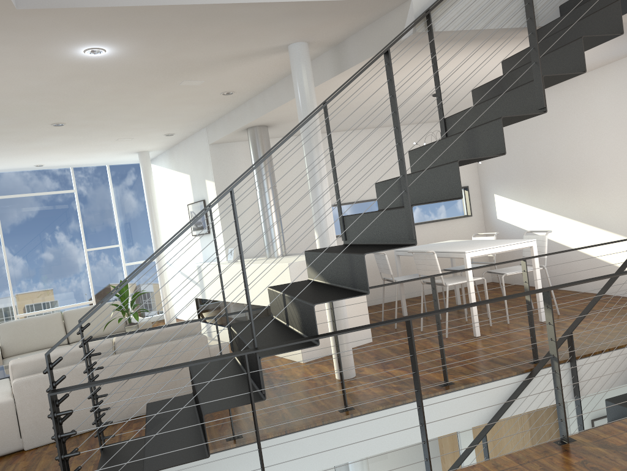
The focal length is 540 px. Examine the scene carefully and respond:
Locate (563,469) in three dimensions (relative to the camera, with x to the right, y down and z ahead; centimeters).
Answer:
(103, 90, 224)

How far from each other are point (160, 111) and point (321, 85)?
71.0 inches

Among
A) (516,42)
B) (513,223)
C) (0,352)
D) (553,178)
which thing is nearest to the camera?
(516,42)

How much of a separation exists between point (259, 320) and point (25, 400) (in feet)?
5.44

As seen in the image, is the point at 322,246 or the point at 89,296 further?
the point at 89,296

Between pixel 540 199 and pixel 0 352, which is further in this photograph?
pixel 540 199

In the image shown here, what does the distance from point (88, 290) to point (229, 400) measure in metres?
6.35

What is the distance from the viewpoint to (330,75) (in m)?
4.09

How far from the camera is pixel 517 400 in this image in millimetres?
3526

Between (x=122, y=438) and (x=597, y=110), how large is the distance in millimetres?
5016

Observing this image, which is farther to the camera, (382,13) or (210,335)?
(210,335)

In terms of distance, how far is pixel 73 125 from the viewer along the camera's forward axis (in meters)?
5.24

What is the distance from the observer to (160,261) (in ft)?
24.0

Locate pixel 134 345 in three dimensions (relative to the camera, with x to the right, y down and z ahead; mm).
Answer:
(-1260, 673, 3819)

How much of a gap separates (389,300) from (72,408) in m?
4.23

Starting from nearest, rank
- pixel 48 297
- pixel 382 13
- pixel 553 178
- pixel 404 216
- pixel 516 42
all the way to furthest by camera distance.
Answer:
pixel 404 216 < pixel 382 13 < pixel 516 42 < pixel 553 178 < pixel 48 297

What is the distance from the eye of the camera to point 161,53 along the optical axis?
11.9 feet

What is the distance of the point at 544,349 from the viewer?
392 centimetres

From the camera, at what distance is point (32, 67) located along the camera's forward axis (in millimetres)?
3510

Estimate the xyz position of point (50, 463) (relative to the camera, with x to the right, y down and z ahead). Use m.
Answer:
(-1.51, 1.23, 3.12)

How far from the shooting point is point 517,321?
16.0 feet

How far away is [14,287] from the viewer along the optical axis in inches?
288

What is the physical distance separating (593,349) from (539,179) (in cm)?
287
